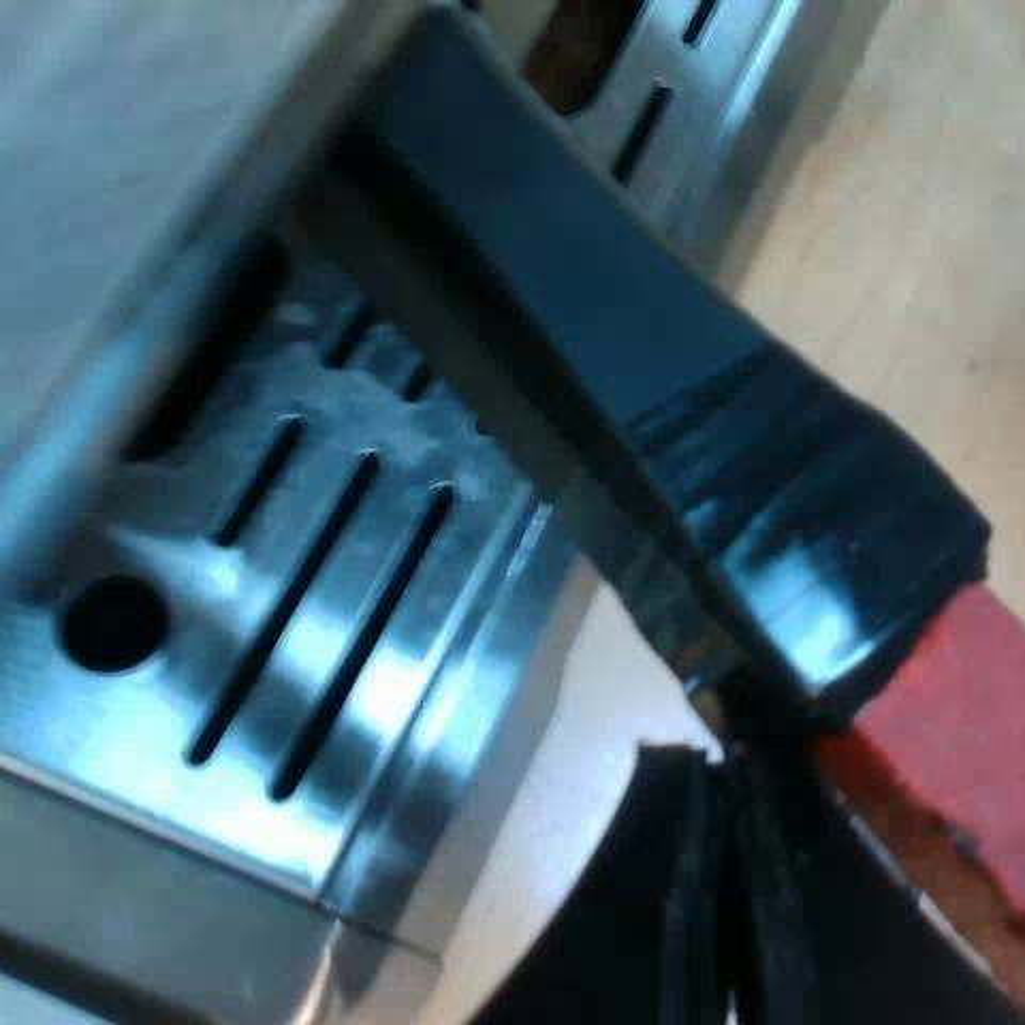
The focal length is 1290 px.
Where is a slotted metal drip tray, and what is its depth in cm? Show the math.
Location: (225, 663)
Edges: (113, 479), (481, 740)
Size in the image = sqrt((481 - 113)^2 + (740 - 479)^2) = 451 px
Physical size: about 8.1 cm
Depth = focal length * physical size / size in the image = 1290 * 8.1 / 451 = 23.2 cm
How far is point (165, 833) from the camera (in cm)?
21.8
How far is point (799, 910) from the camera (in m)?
0.085
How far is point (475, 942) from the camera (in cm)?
27.6
